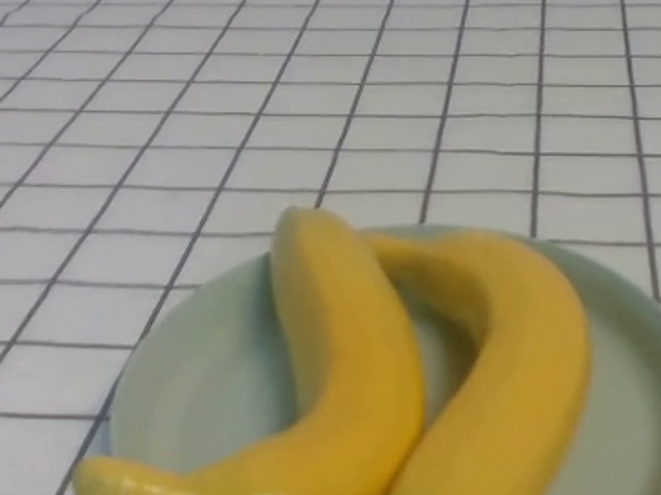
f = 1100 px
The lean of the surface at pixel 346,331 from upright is 81°.
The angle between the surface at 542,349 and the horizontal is 12°.
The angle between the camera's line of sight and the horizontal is 31°.
